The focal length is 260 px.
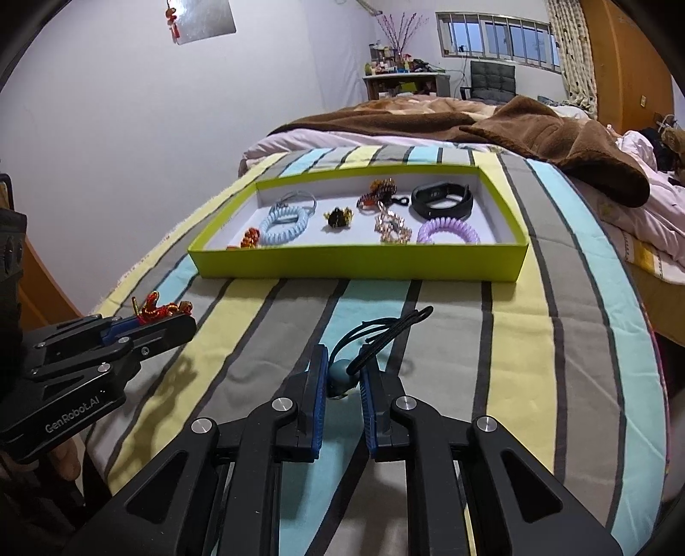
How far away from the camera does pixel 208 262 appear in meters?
0.214

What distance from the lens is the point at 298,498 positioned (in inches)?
3.68

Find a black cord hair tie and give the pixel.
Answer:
(385, 327)

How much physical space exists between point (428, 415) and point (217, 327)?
0.167 meters

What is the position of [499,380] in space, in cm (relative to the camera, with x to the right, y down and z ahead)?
(8.6, 5.0, 11.8)

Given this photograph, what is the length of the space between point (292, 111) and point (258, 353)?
71.94 inches

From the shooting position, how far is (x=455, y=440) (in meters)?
0.063

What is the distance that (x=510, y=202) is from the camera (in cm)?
23.9

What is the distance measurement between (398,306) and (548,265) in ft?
0.443

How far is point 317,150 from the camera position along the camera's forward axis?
469mm

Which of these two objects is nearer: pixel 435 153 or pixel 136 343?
pixel 136 343

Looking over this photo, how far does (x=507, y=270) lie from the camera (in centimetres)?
15.7

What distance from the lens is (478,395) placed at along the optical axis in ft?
0.379

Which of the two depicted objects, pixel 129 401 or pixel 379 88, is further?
pixel 379 88

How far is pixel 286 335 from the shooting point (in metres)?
0.169

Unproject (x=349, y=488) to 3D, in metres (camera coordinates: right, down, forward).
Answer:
(0.004, 0.092, 0.095)

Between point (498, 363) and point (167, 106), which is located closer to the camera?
point (498, 363)

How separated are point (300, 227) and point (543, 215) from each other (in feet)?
0.843
